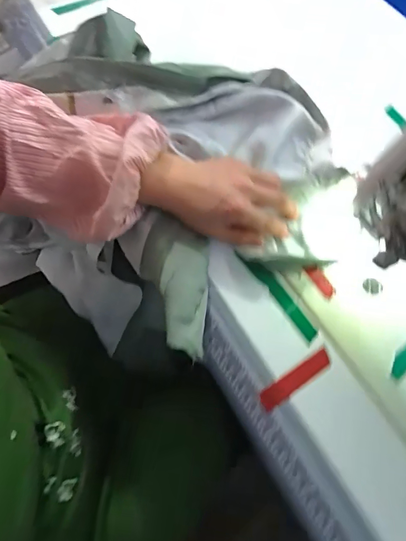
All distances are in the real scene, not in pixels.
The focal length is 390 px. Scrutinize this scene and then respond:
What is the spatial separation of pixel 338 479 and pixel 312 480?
0.068 feet

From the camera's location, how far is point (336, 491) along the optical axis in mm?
358

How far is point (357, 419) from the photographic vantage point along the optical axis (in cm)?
37.4

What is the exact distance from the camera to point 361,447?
1.206 feet

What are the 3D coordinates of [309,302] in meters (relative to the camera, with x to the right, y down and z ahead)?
(0.107, 0.026, 0.400)

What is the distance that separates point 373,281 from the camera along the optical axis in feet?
1.338

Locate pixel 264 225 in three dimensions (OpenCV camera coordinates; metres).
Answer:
(0.061, -0.050, 0.385)

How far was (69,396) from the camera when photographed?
1.500 feet

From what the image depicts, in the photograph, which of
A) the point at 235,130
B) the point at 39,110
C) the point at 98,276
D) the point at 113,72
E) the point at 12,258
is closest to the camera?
the point at 39,110

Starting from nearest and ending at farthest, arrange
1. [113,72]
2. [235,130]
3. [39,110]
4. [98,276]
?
[39,110] < [113,72] < [235,130] < [98,276]

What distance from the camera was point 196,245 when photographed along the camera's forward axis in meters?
0.400

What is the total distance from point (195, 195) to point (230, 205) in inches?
1.38

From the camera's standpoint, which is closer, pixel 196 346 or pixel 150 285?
pixel 196 346

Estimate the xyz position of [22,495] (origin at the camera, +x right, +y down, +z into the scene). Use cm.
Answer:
(-13.3, 15.8, 33.6)

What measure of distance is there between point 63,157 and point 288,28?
0.509 meters

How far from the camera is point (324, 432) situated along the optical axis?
369 mm

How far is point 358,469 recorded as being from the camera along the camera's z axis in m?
0.362

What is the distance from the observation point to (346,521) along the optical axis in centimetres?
35.4

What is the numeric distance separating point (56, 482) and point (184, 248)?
0.807 feet

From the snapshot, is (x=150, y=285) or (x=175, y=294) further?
(x=150, y=285)

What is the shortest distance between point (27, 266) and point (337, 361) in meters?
0.513

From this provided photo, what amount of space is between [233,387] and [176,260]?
0.128 m

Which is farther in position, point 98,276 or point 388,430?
point 98,276
